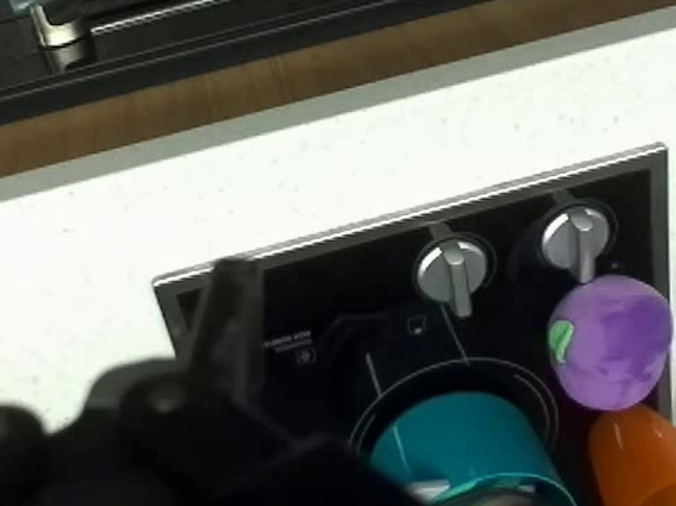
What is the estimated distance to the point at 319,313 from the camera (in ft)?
1.962

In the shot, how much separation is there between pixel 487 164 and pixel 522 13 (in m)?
0.122

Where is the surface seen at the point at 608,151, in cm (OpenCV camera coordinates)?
(15.0, -5.7, 56.9)

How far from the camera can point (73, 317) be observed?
1.894 ft

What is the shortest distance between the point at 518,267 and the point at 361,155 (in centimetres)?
12.5

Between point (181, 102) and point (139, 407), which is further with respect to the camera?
point (181, 102)

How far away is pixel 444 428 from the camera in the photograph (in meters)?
0.617

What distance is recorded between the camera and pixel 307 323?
23.63 inches

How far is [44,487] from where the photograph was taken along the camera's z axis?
11.0 centimetres

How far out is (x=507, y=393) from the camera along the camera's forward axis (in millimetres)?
649

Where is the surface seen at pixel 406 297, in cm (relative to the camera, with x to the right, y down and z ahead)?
(4.0, 2.5, 60.3)

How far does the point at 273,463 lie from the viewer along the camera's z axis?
99mm

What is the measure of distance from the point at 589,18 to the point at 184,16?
0.270m

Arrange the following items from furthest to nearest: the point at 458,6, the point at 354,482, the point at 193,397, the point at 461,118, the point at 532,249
the point at 458,6, the point at 532,249, the point at 461,118, the point at 193,397, the point at 354,482

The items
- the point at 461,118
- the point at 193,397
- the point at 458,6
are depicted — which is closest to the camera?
the point at 193,397

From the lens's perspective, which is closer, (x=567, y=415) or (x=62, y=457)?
(x=62, y=457)

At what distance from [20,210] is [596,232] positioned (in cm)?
31.6

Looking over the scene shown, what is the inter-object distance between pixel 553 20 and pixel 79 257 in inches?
12.12

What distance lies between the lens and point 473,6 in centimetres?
64.7

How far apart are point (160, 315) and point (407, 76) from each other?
19.5 cm

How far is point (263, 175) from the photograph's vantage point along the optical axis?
543 mm

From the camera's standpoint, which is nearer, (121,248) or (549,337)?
(121,248)

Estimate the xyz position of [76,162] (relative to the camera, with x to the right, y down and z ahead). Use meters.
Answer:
(-0.140, -0.049, 0.547)
